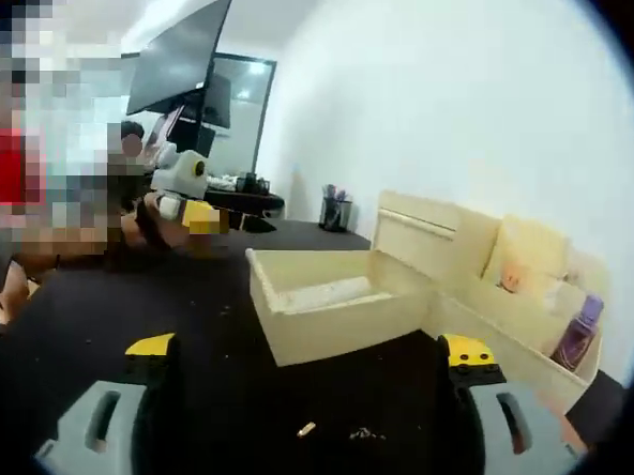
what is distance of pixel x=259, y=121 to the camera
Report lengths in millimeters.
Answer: About 2200 millimeters
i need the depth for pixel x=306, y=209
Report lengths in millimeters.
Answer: About 1080 millimeters
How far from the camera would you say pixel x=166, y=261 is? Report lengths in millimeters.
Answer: About 285 millimeters
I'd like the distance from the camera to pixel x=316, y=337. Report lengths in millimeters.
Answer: About 163 millimeters
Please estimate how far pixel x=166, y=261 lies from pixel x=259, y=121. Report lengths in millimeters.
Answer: About 2357 millimeters
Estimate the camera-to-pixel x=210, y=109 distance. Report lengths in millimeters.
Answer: About 942 millimeters
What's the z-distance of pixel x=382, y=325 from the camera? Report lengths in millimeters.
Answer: About 195 millimeters
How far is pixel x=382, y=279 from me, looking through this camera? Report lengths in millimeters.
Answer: About 303 millimeters
